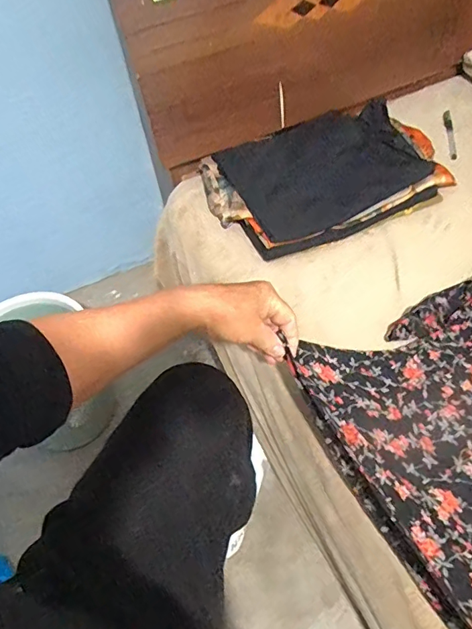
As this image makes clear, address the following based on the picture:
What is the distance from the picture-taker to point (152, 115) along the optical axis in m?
0.807

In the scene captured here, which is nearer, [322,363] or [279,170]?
[322,363]

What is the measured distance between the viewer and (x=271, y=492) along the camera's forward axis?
2.876 ft

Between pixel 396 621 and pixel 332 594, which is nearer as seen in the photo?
pixel 396 621

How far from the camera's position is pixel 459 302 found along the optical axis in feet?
2.152

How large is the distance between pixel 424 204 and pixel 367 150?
0.135 m

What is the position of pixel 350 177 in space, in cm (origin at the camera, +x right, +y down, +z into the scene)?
(19.5, -23.3, 79.6)

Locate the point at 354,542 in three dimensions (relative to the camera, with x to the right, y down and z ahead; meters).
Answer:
(0.143, 0.275, 0.566)

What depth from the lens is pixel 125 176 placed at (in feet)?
3.666

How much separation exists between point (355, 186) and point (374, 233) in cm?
9.6

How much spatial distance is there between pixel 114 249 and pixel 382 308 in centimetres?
79.9

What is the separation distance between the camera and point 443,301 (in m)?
0.658

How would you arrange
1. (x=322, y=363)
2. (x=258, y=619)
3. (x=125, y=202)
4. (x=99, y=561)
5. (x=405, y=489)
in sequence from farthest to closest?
(x=125, y=202)
(x=258, y=619)
(x=322, y=363)
(x=405, y=489)
(x=99, y=561)

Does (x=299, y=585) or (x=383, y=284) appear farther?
(x=299, y=585)

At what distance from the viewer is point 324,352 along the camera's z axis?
577mm

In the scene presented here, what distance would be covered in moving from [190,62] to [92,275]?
26.56 inches

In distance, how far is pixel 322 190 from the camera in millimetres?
792

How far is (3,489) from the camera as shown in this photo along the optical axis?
0.919m

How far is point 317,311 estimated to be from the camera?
68.9cm

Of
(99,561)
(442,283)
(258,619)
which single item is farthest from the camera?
(258,619)

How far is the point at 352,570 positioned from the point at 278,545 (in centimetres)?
27.3

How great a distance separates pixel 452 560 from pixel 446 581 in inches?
0.78

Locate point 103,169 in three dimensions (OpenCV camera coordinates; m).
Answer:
(-0.310, -0.339, 1.099)
